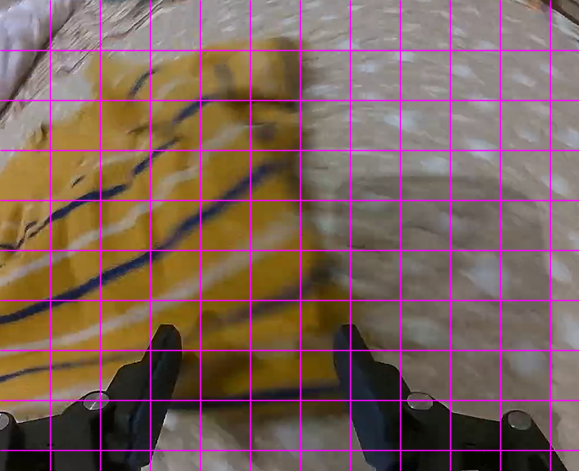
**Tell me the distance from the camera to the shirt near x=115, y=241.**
5.6 inches

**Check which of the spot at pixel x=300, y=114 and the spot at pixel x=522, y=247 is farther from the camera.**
the spot at pixel x=300, y=114

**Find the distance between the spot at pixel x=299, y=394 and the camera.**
4.4 inches

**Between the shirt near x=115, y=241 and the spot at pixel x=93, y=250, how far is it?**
0.5 inches

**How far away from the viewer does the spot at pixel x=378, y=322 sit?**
5.1 inches

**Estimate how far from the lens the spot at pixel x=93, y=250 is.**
5.6 inches

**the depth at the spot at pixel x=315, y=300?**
4.9 inches

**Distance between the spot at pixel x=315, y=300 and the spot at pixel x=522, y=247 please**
3.5 inches

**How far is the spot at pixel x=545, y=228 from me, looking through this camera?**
4.9 inches

